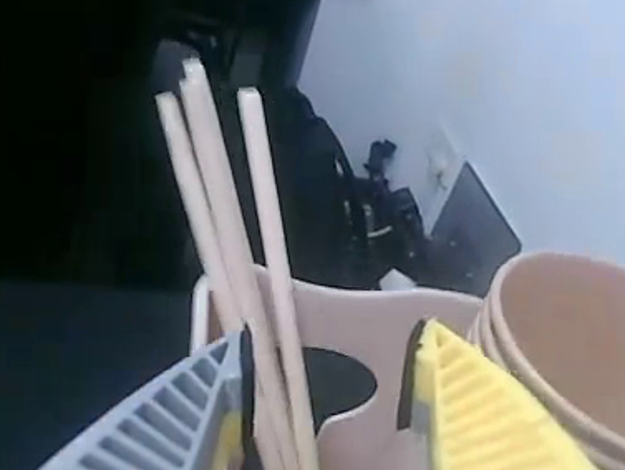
- Does the surface at [106, 460] appear closer to the camera than the surface at [509, 133] in this picture?
= yes
- Estimate how far from the lens the surface at [438, 163] is. Give it in centimetres. Number only.
= 129.6
- Please verify whether the lens is less than 60 centimeters from the surface at [511, 176].
= no
